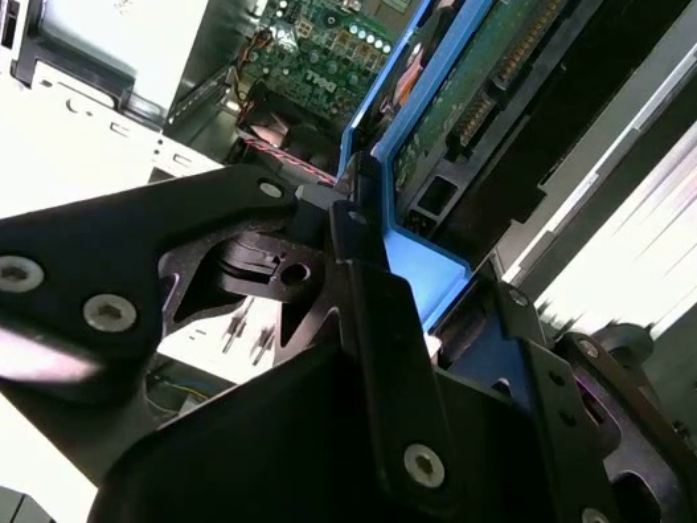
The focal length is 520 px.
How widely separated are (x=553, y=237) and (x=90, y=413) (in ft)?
0.985

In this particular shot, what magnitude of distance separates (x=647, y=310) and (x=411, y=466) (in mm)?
582

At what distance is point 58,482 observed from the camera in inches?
2.65

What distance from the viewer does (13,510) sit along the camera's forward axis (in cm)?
114.3

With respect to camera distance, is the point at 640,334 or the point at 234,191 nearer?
the point at 234,191

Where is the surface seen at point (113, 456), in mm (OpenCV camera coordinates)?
(-29, 24, 66)

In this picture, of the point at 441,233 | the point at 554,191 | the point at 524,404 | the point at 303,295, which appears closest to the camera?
the point at 524,404

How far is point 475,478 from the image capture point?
0.076 metres

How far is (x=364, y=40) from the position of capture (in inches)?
16.11

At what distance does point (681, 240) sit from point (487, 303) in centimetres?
48.3

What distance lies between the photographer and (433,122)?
13.8 cm

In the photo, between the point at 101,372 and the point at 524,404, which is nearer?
the point at 101,372

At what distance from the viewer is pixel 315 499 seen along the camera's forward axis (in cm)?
6.4

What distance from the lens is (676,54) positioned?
0.273 metres

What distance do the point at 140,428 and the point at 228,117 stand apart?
1.272 feet

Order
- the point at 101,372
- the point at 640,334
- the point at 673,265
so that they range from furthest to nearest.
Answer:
the point at 640,334, the point at 673,265, the point at 101,372

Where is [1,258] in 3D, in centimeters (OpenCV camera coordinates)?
(-4.5, 0.0, 6.9)

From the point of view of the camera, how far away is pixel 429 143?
13.5 centimetres

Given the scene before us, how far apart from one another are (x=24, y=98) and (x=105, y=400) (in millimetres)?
292

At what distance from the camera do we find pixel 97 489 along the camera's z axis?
0.207 feet

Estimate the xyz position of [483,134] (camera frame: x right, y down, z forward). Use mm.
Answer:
(32, -30, 122)

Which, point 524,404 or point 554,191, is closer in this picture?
point 524,404

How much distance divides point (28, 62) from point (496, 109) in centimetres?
27.6
